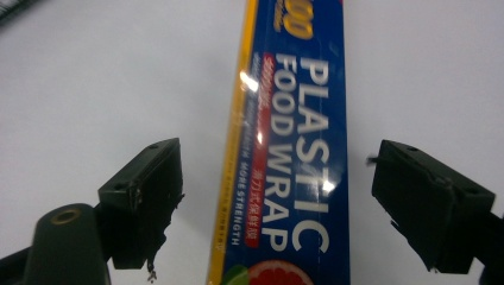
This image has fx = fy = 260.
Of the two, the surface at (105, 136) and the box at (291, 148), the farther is the surface at (105, 136).
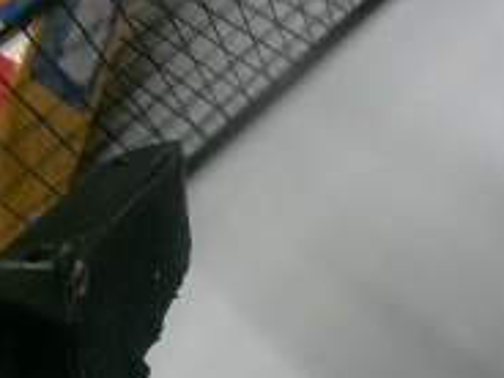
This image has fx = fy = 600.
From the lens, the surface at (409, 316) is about 202 millimetres away.
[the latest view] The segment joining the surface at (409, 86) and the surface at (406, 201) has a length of 56 millimetres.
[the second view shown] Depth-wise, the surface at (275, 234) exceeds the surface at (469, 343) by 41 millimetres.
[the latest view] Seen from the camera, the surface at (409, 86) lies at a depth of 249 millimetres.
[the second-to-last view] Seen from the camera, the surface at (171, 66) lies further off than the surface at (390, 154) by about 98 millimetres.
